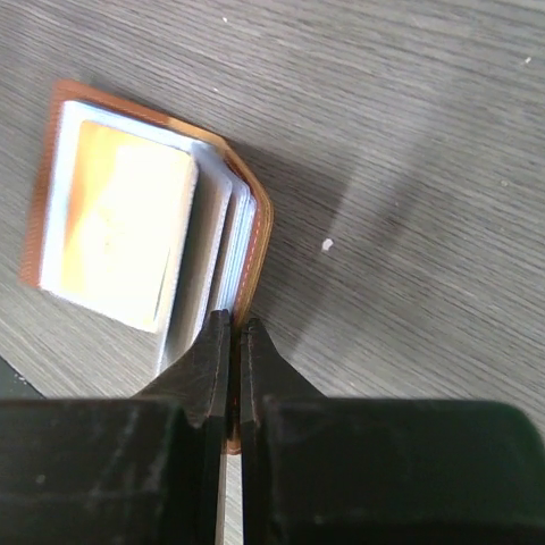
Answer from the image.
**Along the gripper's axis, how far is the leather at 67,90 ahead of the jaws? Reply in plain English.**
Moving straight along its axis, the tool tip reaches the level of the leather at 67,90 after 12.6 centimeters.

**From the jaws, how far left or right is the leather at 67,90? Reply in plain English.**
Measured sideways from the fingers, the position of the leather at 67,90 is 8.5 centimeters left.

